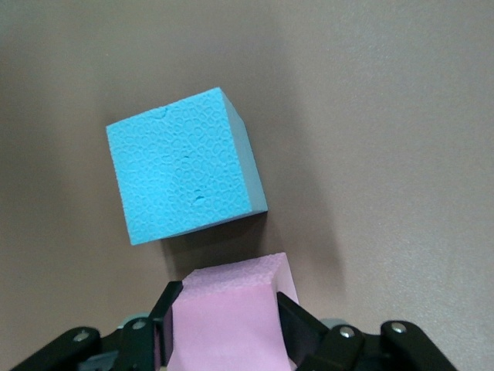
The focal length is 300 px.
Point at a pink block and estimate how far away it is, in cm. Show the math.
Position in the image: (228, 321)
Opposite edges: (172, 311), (277, 311)
Size in pixels = 277 - 172 = 105 px
Real size ≈ 4.7 cm
Depth = focal length * real size / size in pixels = 300 * 4.7 / 105 = 13.4 cm
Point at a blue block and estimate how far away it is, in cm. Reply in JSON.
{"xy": [185, 166], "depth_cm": 13.9}
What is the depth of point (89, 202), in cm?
21.8
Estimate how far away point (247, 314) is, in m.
0.13
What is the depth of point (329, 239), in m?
0.18
